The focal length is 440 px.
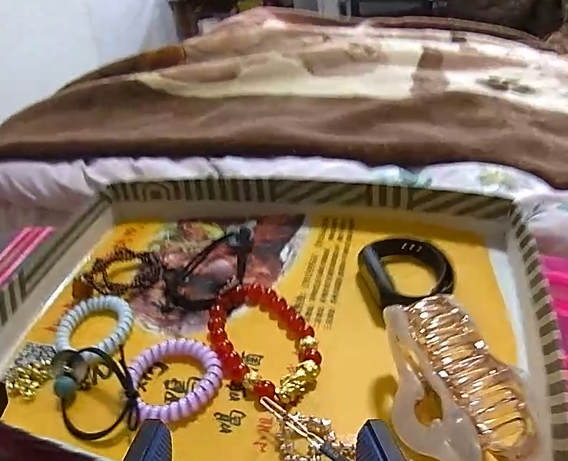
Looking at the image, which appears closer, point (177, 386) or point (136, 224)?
point (177, 386)

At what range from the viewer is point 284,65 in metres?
0.879

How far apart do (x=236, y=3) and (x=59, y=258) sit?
243.8 cm

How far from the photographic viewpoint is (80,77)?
88.7 centimetres

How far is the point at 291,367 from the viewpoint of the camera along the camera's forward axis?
217mm

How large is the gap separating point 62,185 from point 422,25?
148.4 centimetres

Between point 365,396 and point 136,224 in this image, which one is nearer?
point 365,396

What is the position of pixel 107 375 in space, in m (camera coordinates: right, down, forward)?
(-0.100, 0.079, 0.223)

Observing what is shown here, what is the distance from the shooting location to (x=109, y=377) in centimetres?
22.1

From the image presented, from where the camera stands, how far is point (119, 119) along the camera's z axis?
2.360ft

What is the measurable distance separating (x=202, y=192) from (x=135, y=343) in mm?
147

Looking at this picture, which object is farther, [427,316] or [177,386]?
[177,386]

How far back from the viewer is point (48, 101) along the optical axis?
749mm

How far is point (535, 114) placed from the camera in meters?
0.689

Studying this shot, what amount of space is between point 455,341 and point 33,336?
0.261 m

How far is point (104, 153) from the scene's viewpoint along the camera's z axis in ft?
2.038

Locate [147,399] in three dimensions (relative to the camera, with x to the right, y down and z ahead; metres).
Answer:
(-0.071, 0.085, 0.207)
